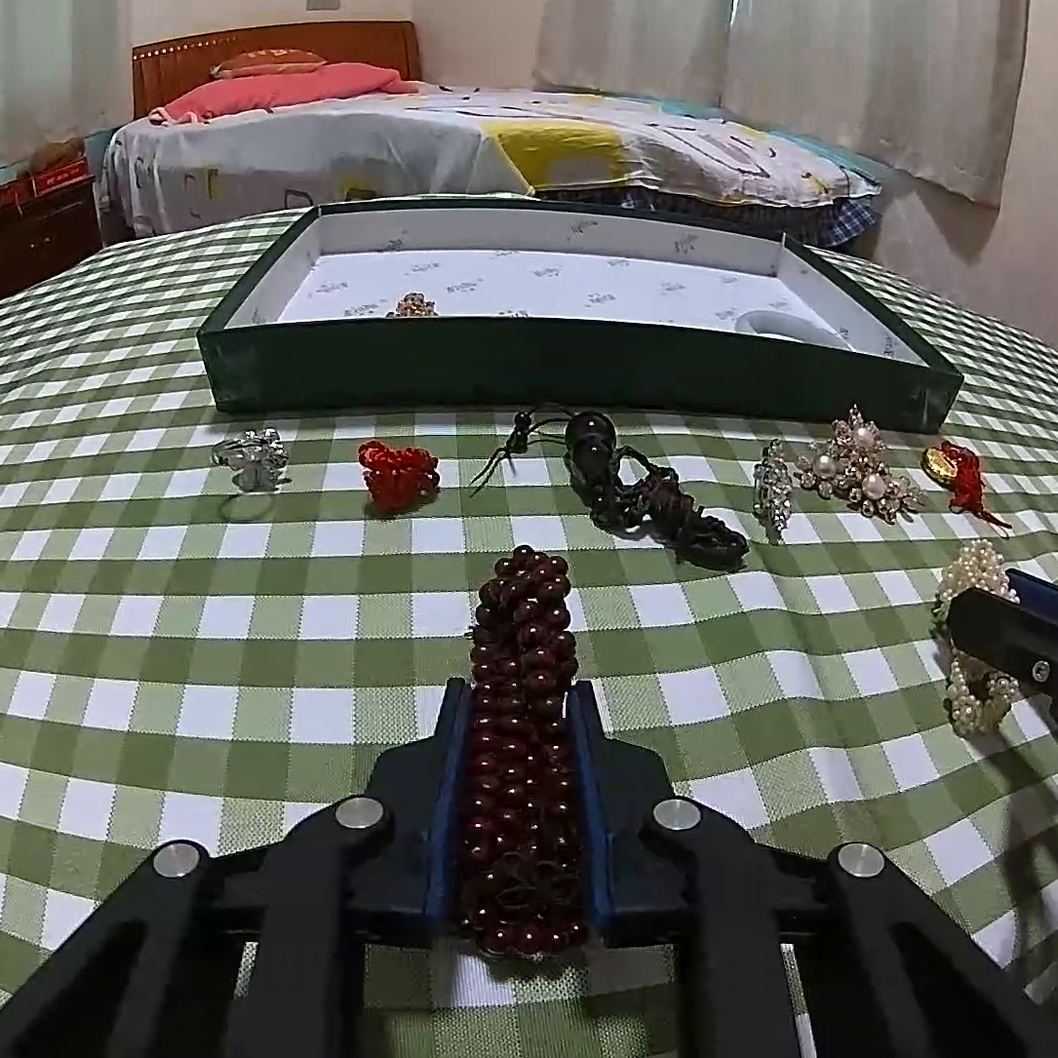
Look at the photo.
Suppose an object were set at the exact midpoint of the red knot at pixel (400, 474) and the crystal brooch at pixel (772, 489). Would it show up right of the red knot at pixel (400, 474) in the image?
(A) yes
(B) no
A
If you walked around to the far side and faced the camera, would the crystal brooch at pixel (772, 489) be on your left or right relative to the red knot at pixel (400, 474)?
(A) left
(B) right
A
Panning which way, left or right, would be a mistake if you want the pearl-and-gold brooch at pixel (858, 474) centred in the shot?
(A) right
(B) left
B
